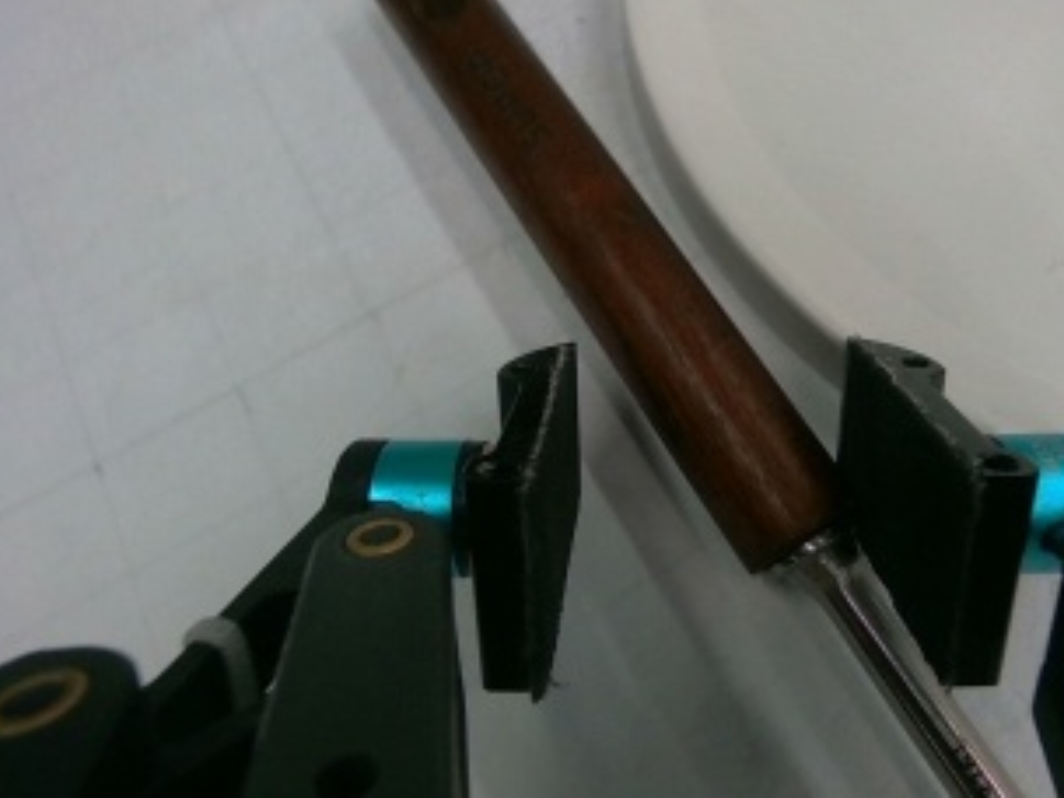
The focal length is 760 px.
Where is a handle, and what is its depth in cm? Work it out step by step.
Pixel: (628, 257)
Edges: (554, 272), (647, 210)
Size in pixels = √((647 - 554)² + (272 - 210)²) = 112 px
Physical size ≈ 1.6 cm
Depth = focal length · physical size / size in pixels = 760 · 1.6 / 112 = 10.9 cm
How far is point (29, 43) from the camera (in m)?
0.151
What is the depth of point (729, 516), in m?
0.093
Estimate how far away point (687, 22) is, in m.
0.123
